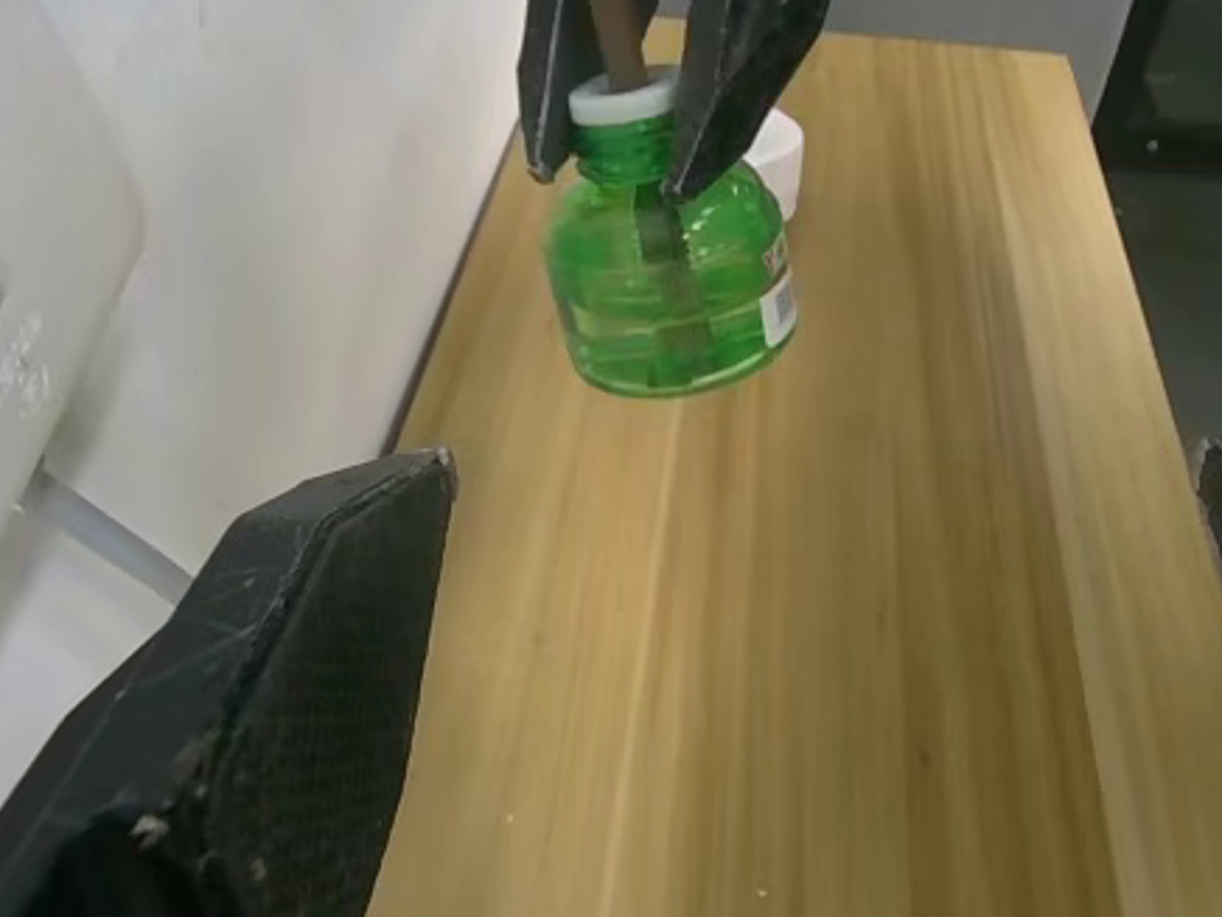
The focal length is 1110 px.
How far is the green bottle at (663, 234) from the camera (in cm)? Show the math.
Physical size ~ 5.4 cm
Endpoints: (640, 90), (688, 392)
Size in the image = sqrt((688 - 640)**2 + (392 - 90)**2) = 306 px
Distance = focal length * physical size / size in the image = 1110 * 5.4 / 306 = 19.6 cm
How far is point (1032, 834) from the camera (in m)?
0.309
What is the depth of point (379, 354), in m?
0.389
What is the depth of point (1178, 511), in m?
0.392
